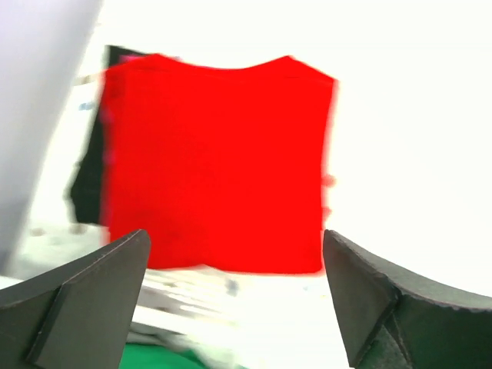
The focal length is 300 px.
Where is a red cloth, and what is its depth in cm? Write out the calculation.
Pixel: (214, 172)
Opposite edges: (212, 266), (219, 69)
Size in the image = √((219 - 212)² + (266 - 69)²) = 197 px
Physical size ≈ 22.2 cm
Depth = focal length · physical size / size in the image = 300 · 22.2 / 197 = 33.8 cm
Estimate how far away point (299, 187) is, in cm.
33.8
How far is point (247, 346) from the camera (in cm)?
34.7
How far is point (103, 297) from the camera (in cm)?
10.1
